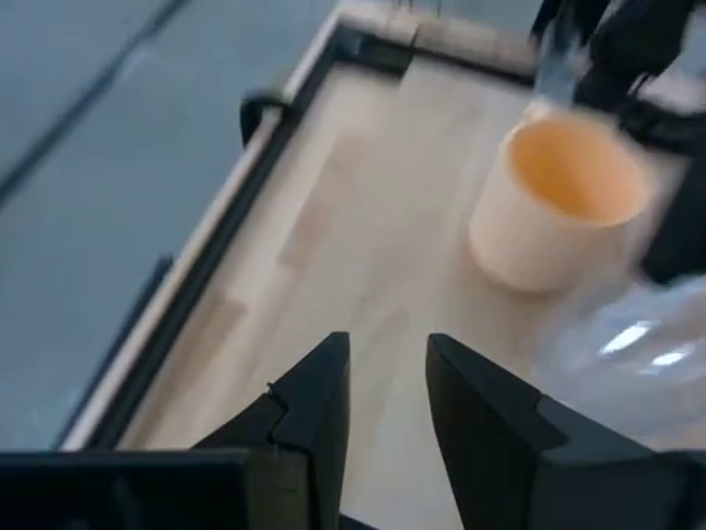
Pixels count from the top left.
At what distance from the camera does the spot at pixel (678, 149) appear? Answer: Looks like 0.62 m.
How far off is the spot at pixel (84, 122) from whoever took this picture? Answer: The depth is 1.71 m.
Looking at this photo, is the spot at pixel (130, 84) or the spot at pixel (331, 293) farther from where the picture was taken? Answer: The spot at pixel (130, 84), it's more distant.
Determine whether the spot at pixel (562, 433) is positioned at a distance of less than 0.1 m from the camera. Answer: yes
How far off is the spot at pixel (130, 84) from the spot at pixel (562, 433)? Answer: Straight line: 2.10 m.
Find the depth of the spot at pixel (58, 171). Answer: Maybe 1.59 m.
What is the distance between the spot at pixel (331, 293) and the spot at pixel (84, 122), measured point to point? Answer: Just about 1.77 m.
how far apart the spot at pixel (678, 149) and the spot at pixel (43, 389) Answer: Around 1.46 m.
